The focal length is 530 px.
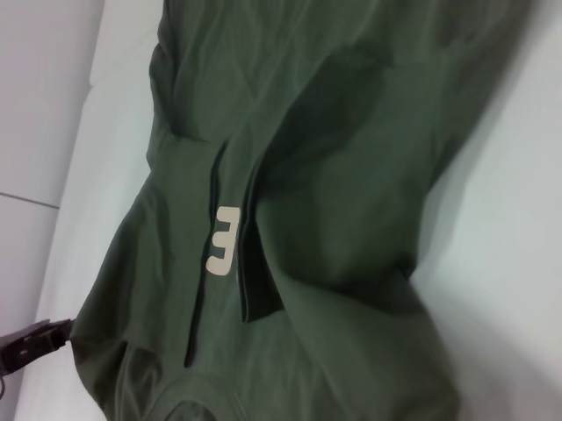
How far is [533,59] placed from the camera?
0.767ft

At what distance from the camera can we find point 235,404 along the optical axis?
33.7cm

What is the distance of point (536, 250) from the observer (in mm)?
211

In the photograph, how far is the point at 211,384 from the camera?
366 millimetres

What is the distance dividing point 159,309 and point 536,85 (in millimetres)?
333

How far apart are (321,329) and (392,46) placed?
16.5cm

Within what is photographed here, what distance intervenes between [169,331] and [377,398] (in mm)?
248

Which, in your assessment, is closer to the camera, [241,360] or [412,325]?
[412,325]

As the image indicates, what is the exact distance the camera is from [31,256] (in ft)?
2.802

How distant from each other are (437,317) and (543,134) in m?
0.090

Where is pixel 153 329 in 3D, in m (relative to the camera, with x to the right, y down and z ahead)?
(-0.111, 0.097, 0.446)

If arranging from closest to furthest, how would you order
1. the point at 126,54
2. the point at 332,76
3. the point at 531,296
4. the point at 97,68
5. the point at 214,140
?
the point at 531,296 → the point at 332,76 → the point at 214,140 → the point at 126,54 → the point at 97,68

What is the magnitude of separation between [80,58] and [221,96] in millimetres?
580

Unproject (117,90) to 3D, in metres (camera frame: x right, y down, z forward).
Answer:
(-0.238, -0.173, 0.756)

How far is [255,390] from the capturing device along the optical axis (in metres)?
0.325

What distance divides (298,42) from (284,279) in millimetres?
198

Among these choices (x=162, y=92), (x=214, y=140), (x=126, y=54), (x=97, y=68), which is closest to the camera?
(x=214, y=140)

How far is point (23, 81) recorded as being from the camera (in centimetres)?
87.6

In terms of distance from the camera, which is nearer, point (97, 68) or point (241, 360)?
point (241, 360)

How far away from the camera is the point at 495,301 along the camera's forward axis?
0.219m

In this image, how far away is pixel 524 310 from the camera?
209 mm

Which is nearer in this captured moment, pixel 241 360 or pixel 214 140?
pixel 241 360

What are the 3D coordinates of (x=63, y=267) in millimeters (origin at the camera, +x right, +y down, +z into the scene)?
(-318, 77, 766)
